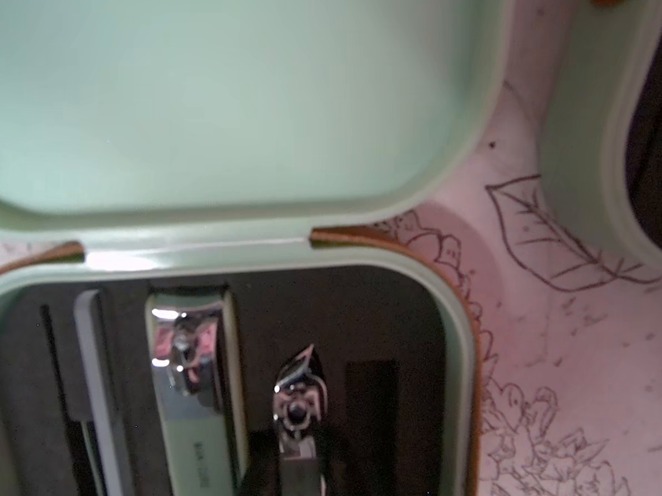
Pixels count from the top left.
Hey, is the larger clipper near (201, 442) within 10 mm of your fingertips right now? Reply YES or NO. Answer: NO
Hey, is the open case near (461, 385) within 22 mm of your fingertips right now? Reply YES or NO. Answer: NO
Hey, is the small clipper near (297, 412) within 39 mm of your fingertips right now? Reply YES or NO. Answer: YES
